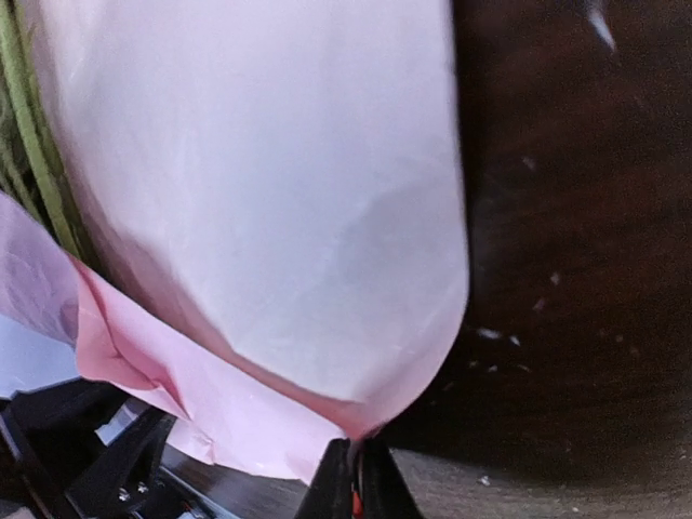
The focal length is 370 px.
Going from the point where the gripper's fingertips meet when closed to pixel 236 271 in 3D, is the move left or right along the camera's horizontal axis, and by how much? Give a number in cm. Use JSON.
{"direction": "left", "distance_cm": 3.3}

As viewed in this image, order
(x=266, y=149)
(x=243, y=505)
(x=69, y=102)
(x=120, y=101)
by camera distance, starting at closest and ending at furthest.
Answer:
(x=266, y=149) → (x=120, y=101) → (x=69, y=102) → (x=243, y=505)

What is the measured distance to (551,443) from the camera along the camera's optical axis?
0.067 metres

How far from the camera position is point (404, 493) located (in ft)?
0.210

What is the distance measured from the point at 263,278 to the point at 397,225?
4.1 centimetres

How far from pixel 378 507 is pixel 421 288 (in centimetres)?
4.5

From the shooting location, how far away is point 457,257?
62 millimetres

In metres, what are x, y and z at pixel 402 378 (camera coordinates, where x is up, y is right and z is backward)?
(-0.028, 0.012, -0.081)

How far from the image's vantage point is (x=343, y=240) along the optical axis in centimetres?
7.3

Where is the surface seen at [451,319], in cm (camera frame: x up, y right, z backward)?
(-1.2, 1.9, -6.8)

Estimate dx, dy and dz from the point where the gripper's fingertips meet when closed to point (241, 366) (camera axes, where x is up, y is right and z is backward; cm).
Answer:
(1.9, -3.7, -2.0)

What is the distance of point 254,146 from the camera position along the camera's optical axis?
0.075 meters

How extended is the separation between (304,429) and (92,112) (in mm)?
142

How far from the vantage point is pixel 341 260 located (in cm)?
7.5

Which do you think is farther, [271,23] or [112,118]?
[112,118]

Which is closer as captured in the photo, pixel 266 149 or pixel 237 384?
pixel 266 149

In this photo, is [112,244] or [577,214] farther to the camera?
[112,244]

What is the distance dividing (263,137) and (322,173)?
0.016m

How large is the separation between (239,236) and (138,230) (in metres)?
0.058

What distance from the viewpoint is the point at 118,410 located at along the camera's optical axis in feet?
0.556

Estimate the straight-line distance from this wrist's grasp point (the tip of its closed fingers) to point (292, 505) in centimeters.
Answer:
12.2

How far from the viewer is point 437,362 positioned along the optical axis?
0.074 metres

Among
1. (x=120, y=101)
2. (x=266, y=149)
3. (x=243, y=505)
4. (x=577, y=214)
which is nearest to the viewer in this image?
(x=577, y=214)

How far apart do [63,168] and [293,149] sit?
0.511 feet

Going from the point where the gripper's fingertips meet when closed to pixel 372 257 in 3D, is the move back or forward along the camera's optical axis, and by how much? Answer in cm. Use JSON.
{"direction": "back", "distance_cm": 2.1}

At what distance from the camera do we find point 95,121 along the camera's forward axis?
4.38 inches

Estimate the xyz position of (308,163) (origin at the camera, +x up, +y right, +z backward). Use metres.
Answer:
(0.018, -0.008, -0.069)
